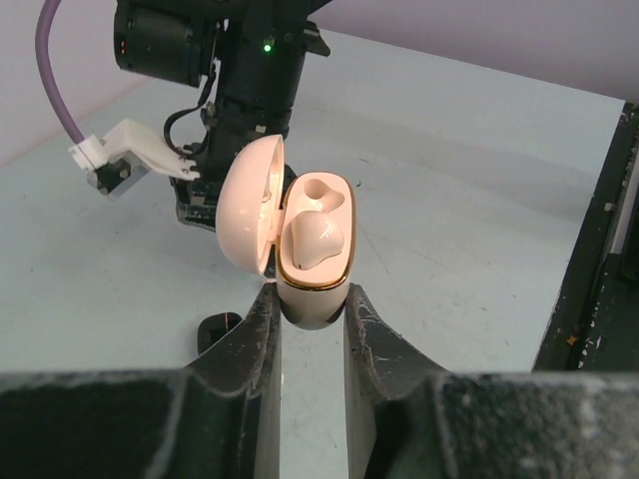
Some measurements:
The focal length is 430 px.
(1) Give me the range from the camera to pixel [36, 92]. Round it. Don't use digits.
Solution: sixty-one centimetres
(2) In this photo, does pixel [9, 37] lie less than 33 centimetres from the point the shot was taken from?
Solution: no
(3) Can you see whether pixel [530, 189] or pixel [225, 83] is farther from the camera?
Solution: pixel [530, 189]
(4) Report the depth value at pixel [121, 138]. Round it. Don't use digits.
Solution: twenty-nine centimetres
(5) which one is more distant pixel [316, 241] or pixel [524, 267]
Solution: pixel [524, 267]
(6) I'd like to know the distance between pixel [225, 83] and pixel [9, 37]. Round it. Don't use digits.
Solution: forty-six centimetres
